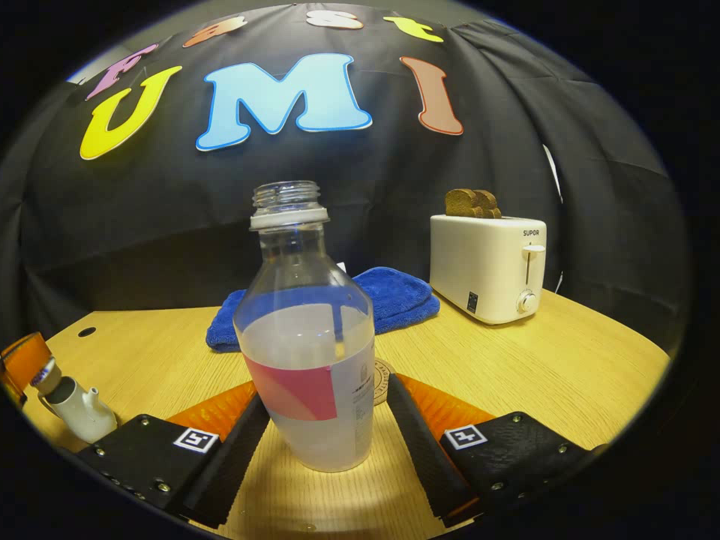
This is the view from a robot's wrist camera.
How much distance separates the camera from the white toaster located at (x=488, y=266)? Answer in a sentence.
The estimated depth of the white toaster located at (x=488, y=266) from the camera is 11.3 inches.
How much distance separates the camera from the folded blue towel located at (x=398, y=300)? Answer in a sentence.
The estimated depth of the folded blue towel located at (x=398, y=300) from the camera is 13.7 inches.
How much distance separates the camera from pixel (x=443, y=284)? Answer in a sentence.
The estimated depth of pixel (x=443, y=284) from the camera is 16.6 inches.
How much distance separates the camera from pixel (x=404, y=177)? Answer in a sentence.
The estimated depth of pixel (x=404, y=177) from the camera is 18.5 inches.
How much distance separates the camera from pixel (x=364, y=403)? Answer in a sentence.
The estimated depth of pixel (x=364, y=403) from the camera is 3.7 inches.
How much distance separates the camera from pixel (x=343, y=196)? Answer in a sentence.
The estimated depth of pixel (x=343, y=196) from the camera is 17.5 inches.
